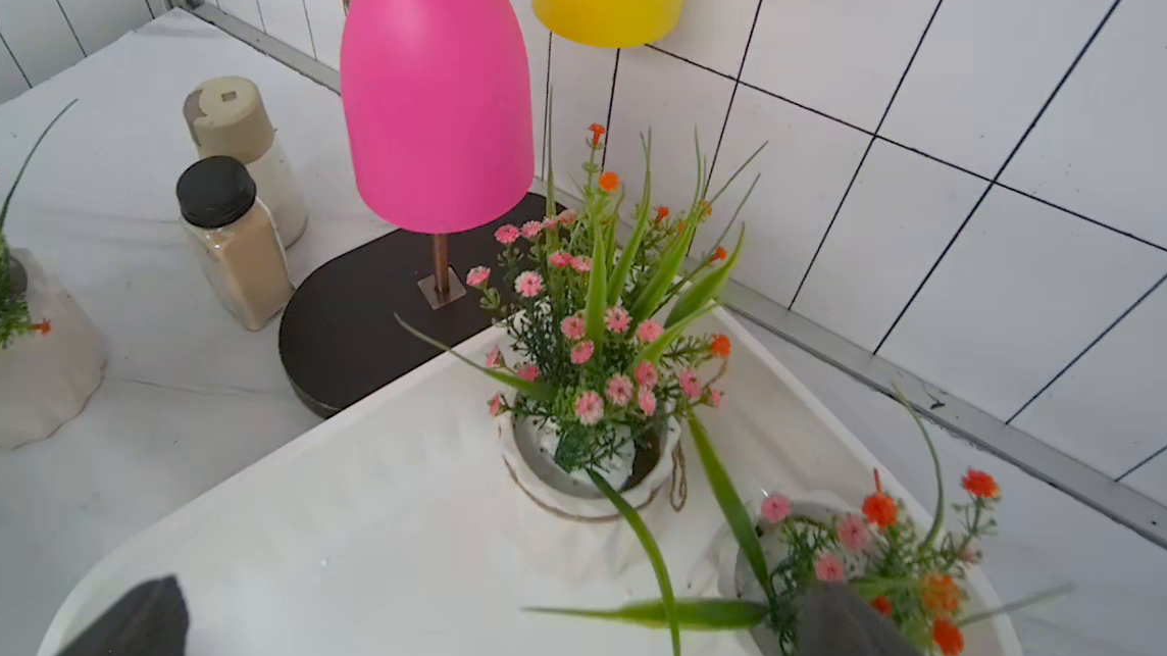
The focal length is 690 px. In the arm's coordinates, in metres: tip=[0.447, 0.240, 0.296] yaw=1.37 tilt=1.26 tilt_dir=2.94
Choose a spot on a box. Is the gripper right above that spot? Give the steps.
Box: pixel (383, 624)
Going straight down, the gripper lands: below the picture
Gap right in the picture ≈ -0.052 m
Gap up in the picture ≈ 0.082 m
Picture right, in the arm's axes = (cos(yaw), sin(yaw)) = (cos(1.37), sin(1.37)) = (0.199, 0.980)
Picture up, in the arm's axes = (-sin(yaw), cos(yaw)) = (-0.980, 0.199)
Move = gap right × picture right + gap up × picture up = -0.052 × (0.199, 0.980) + 0.082 × (-0.980, 0.199) = (-0.091, -0.035) m
Goal = tip + move = (0.447, 0.240) + (-0.091, -0.035) = (0.356, 0.205) m
Distance to move = √((-0.091)² + (-0.035)²) = 0.097 m
Lined up (within 0.02 m)? 0.097 ≥ 0.02, so no
